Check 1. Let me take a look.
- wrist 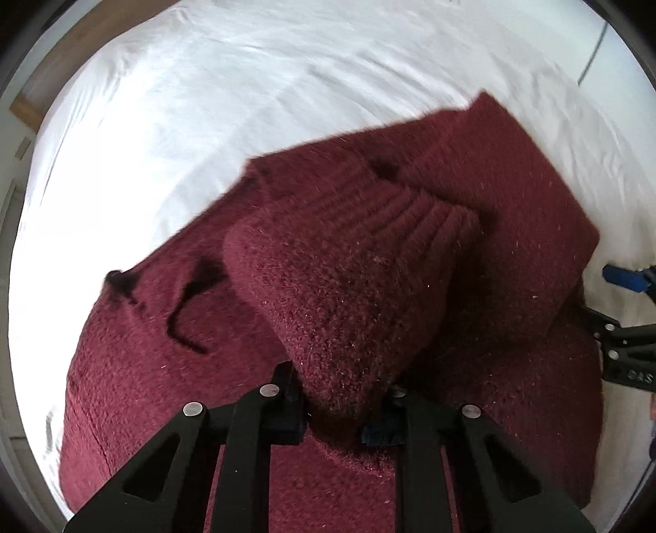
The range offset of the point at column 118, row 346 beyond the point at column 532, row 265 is twelve centimetres.
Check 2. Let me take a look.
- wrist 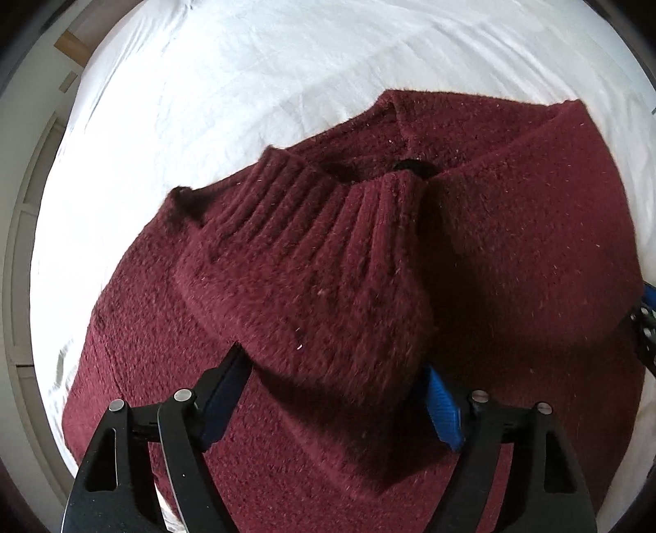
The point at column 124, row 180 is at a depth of thirty-six centimetres.
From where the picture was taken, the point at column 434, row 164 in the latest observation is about nineteen centimetres away.
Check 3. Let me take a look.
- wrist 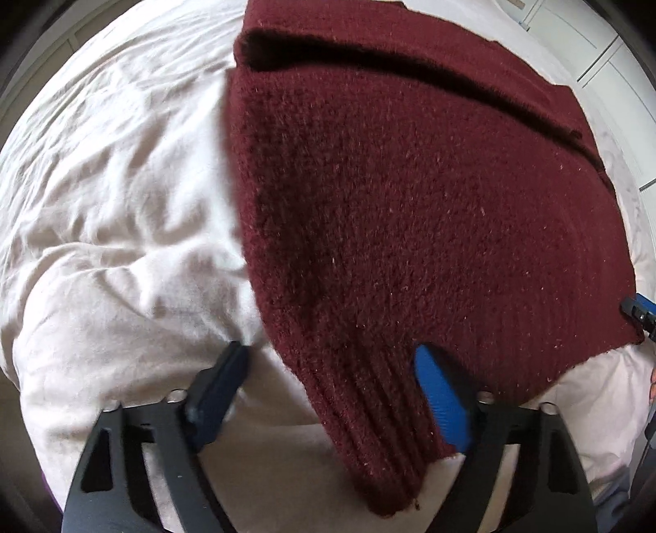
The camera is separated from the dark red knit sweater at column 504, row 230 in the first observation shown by eleven centimetres.
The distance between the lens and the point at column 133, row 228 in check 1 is thirty-one centimetres.
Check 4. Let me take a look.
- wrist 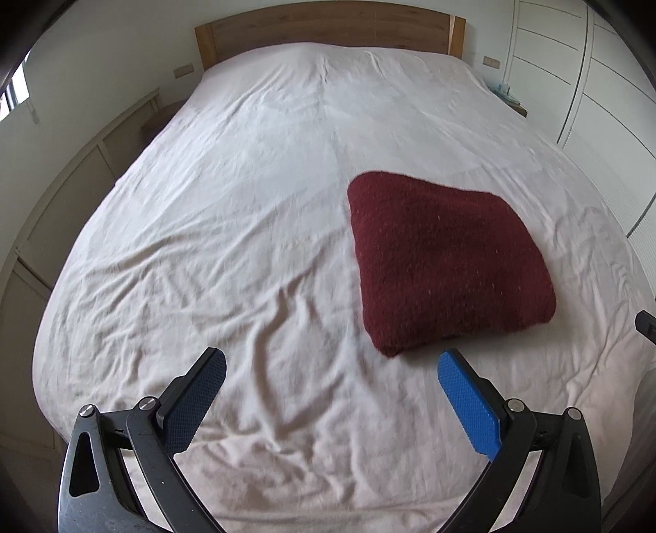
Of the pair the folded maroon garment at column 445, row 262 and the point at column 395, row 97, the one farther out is the point at column 395, row 97.
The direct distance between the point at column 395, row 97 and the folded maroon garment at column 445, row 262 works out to seventy-four centimetres.
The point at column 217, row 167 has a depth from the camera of fifty centimetres.
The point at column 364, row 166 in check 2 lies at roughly twenty-one centimetres from the camera.
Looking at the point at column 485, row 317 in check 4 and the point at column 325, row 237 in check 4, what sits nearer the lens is the point at column 485, row 317 in check 4.
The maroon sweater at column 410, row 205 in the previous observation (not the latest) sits eleven centimetres from the camera.
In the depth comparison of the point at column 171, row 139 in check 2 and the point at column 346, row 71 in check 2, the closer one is the point at column 346, row 71 in check 2.
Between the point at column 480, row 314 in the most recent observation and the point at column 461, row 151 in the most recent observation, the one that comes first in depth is the point at column 480, row 314 in the most recent observation.
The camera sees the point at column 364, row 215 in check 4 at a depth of thirty centimetres.
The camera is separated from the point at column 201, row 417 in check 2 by six centimetres.
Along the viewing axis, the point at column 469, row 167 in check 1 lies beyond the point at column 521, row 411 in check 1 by three centimetres.
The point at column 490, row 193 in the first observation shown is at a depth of twelve centimetres.
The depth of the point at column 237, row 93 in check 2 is thirty-one centimetres.
